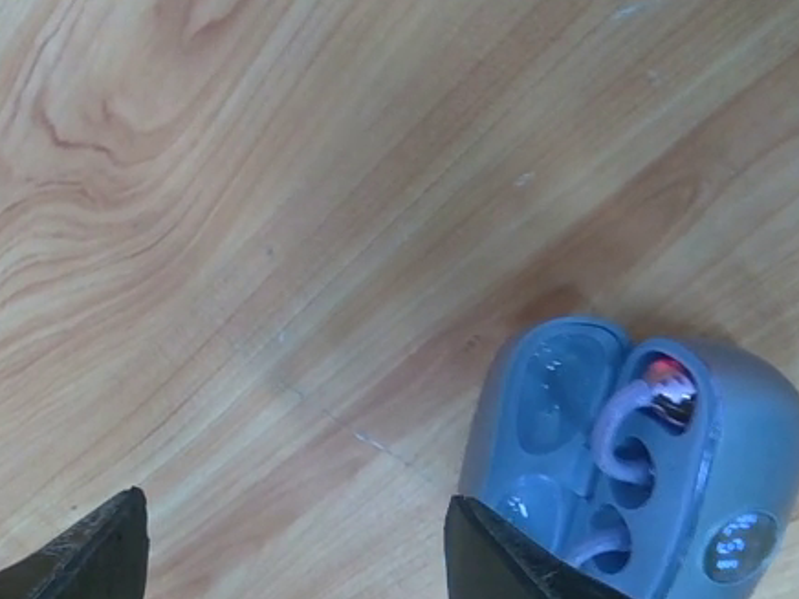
Lining my fingers up with the charging case located at x=706, y=517 takes a sideways move of 2.7 inches to the right.
